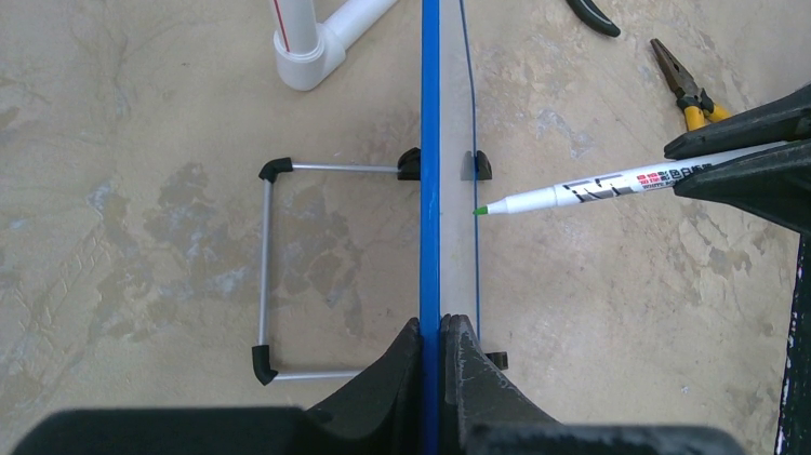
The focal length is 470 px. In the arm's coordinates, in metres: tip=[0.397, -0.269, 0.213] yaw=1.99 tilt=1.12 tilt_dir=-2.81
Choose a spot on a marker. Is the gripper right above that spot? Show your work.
Marker: pixel (648, 178)
Going straight down, the gripper lands at: (440, 324)
Gap right in the picture ≈ 0.082 m
Gap up in the picture ≈ 0.059 m
Picture right, in the arm's axes = (cos(yaw), sin(yaw)) = (cos(1.99), sin(1.99)) = (-0.407, 0.913)
Picture up, in the arm's axes = (-sin(yaw), cos(yaw)) = (-0.913, -0.407)
Move = gap right × picture right + gap up × picture up = 0.082 × (-0.407, 0.913) + 0.059 × (-0.913, -0.407) = (-0.087, 0.051) m
Target = tip + move = (0.397, -0.269) + (-0.087, 0.051) = (0.310, -0.218) m
Distance to move = √((-0.087)² + 0.051²) = 0.101 m
Lined up (within 0.02 m)? 0.101 ≥ 0.02, so no
